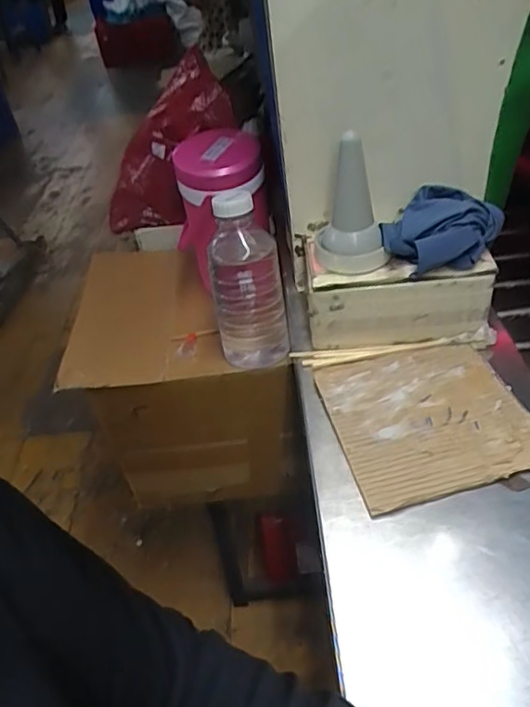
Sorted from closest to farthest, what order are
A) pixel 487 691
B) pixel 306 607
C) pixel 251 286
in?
pixel 487 691 → pixel 251 286 → pixel 306 607

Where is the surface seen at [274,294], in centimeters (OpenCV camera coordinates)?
(1.2, -7.5, 73.8)

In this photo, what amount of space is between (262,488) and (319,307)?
16.90 inches

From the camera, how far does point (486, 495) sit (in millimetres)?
489

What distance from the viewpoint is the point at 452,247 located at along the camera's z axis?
0.580 m

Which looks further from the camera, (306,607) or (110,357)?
(306,607)

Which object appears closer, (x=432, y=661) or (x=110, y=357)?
(x=432, y=661)

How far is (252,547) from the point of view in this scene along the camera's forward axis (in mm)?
1269

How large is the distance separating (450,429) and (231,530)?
86.8 centimetres

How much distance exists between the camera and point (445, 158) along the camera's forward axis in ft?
2.545

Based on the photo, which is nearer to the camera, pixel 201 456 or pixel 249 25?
pixel 201 456

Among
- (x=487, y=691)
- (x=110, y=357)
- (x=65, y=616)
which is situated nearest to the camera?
(x=65, y=616)

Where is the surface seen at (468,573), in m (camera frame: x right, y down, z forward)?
(0.155, 0.168, 0.437)

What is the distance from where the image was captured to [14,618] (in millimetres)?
190

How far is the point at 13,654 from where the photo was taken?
0.187m

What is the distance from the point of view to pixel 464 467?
508mm

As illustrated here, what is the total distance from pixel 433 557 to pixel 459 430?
0.440ft

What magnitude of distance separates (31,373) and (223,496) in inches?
50.01

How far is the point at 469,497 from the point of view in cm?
48.9

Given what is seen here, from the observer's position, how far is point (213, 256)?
27.77 inches

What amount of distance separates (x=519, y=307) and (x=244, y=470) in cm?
47.3

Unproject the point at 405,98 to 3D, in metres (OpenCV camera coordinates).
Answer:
(0.157, -0.285, 0.640)

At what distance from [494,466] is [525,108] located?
0.391m
